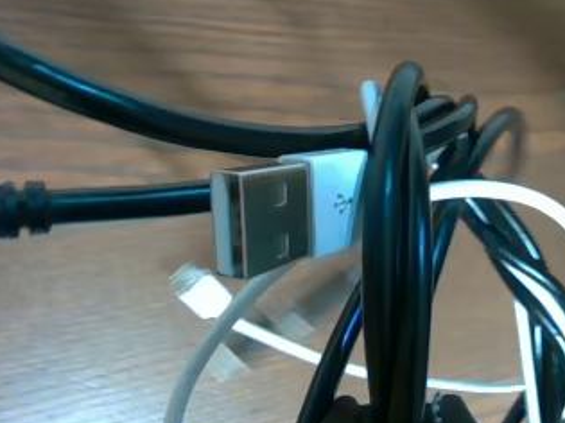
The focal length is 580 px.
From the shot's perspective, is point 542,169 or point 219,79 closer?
point 219,79

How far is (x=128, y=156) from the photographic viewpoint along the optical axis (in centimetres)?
31.1

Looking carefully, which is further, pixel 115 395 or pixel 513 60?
pixel 513 60

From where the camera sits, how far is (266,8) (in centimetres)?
34.3

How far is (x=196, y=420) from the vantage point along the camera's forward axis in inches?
12.35

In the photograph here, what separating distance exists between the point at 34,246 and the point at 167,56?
0.114 metres

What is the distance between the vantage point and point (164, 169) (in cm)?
31.6

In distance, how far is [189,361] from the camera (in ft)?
1.024

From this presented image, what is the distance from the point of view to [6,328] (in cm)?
28.8

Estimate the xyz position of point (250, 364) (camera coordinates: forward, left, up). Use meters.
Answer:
(0.326, 0.016, -0.084)

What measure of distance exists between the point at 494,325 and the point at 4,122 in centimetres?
31.0

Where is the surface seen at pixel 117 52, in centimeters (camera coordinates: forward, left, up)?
(31.3, 8.0, 7.9)

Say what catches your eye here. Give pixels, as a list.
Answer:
- silver USB plug [286, 214]

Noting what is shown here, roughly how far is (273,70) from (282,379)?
0.175 meters

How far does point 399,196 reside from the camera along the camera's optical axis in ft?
0.283

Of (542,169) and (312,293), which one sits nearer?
(312,293)

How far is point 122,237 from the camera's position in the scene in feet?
1.010

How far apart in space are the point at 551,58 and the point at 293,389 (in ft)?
1.025
